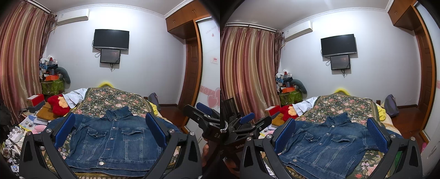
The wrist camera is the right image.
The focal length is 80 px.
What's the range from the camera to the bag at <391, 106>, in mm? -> 1387
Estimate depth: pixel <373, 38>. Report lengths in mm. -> 1372
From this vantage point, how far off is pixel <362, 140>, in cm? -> 37.6
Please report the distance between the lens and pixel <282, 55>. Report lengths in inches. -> 80.3
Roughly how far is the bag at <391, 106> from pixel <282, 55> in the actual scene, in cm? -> 309.5
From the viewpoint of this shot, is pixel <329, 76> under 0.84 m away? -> Nope.
